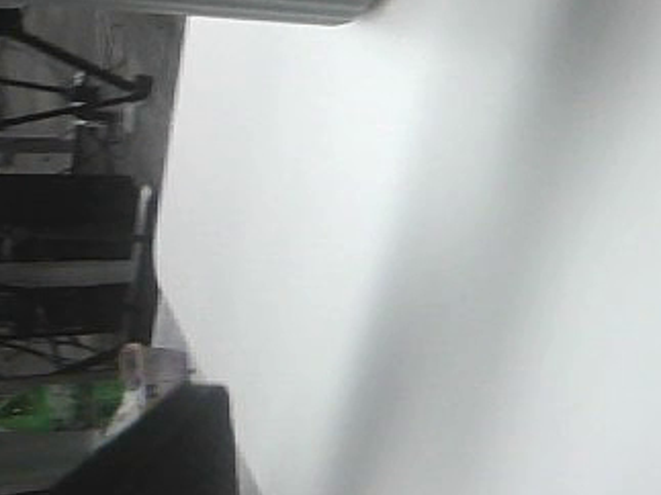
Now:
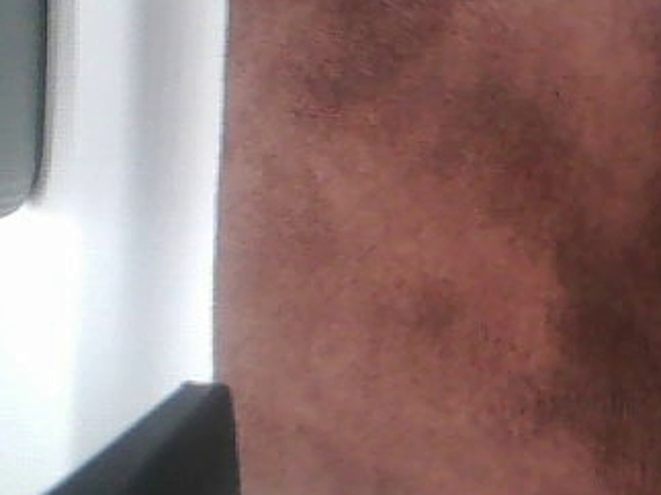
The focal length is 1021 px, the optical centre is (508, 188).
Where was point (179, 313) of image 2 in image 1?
[604, 163]
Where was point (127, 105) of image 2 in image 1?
out of view
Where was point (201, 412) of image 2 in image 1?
on the gripper
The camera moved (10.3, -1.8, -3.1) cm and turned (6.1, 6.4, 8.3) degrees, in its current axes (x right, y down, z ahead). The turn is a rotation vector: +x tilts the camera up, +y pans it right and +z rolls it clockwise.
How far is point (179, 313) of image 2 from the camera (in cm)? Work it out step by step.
Match in image 1: (604, 163)
Lens distortion: small
Corrected for the turn = (604, 163) rotated by (-6.1, -6.4, -8.3) degrees = (493, 266)
Shift in x = 493 − 179 = 314 px
Pixels from centre = 493 − 508 = -15 px
Depth = (focal length × move right − pixels from centre × move ahead) ÷ shift = (1021 × 10.3 − (-15) × (-3.1)) ÷ 314 = (10516.3 − 46.5) ÷ 314 = 10469.8 ÷ 314 = 33.3 cm
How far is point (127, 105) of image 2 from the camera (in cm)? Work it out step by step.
Match in image 1: out of view, so can't triangulate
Estimated depth ≈ 36.2 cm
